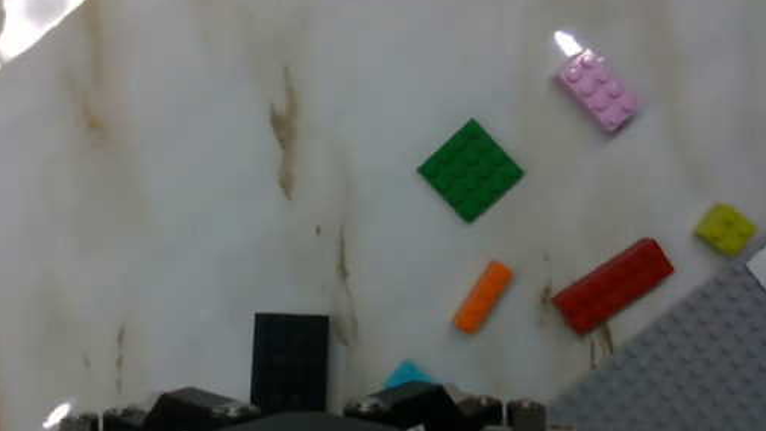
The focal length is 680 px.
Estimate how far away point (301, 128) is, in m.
0.291
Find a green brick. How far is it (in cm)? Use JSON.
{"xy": [469, 169], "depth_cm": 28.8}
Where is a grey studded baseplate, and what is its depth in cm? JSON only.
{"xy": [681, 410], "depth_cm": 29.1}
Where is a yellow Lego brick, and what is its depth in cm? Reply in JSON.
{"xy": [725, 229], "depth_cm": 28.3}
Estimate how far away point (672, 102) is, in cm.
28.9
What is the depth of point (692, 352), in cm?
29.0
